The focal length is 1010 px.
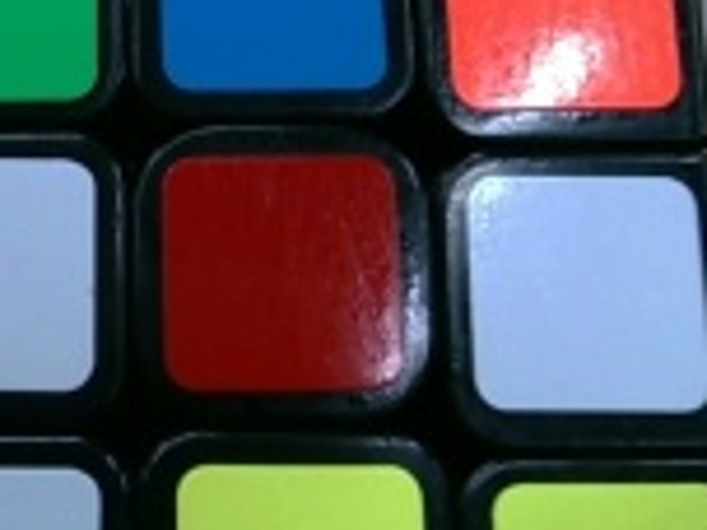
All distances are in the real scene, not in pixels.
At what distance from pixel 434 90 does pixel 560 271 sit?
1.6cm

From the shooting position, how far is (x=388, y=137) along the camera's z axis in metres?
0.078

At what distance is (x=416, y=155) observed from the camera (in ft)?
0.264

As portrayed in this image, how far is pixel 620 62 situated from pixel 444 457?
0.104ft

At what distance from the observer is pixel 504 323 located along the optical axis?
75 millimetres

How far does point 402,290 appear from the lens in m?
0.074

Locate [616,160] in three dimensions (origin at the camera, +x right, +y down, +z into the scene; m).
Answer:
(0.018, -0.008, 0.079)

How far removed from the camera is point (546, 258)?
77 mm

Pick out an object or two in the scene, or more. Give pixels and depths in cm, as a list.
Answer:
- cube [286,304]: 7.2 cm

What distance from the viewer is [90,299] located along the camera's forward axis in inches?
2.74

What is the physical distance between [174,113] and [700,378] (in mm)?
41

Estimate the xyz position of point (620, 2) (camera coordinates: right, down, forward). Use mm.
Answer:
(19, -20, 81)

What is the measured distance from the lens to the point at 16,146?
70 millimetres

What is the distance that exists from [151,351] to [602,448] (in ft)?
0.103

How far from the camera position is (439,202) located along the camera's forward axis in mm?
76
